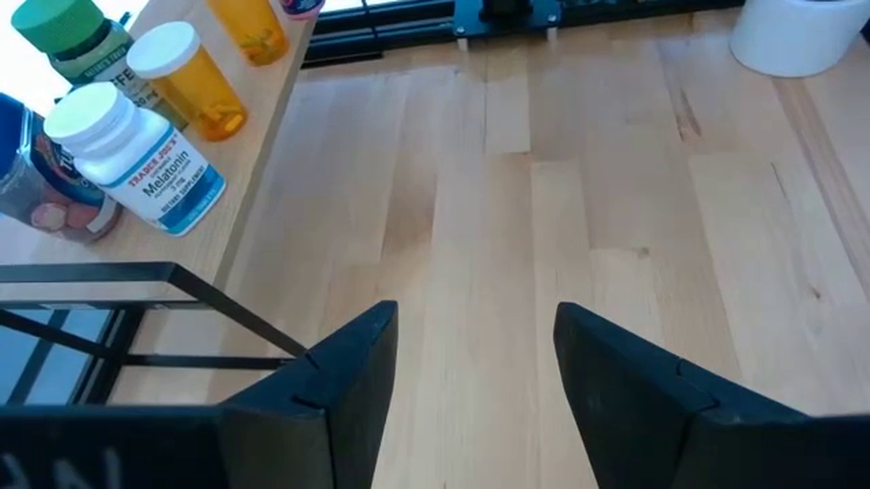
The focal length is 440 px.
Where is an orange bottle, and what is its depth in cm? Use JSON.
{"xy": [269, 42], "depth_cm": 33.6}
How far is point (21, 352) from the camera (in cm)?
41.0
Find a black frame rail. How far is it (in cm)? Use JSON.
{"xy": [110, 353], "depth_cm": 39.1}
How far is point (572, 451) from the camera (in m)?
0.303
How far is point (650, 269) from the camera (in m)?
0.356
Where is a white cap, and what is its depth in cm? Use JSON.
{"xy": [161, 52], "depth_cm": 26.2}
